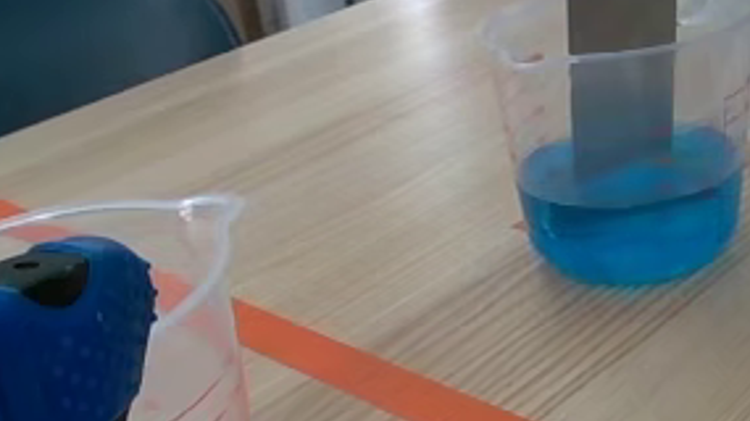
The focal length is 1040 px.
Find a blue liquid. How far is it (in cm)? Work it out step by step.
Pixel: (651, 219)
Endpoints: (528, 220), (740, 198)
Apparent size = √((740 - 528)² + (220 - 198)²) = 213 px
True size ≈ 7.3 cm
Distance = focal length · true size / apparent size = 1040 · 7.3 / 213 = 35.6 cm
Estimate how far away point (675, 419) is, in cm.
29.0
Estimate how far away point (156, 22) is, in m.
0.72
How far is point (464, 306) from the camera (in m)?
0.36
